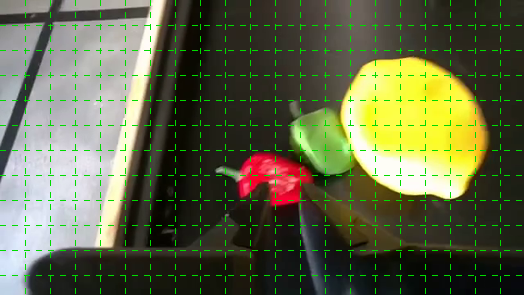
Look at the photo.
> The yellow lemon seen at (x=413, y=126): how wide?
~0.063 m
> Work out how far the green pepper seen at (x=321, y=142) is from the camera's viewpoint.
~0.131 m
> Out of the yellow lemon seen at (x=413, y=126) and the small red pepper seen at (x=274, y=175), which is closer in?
The yellow lemon
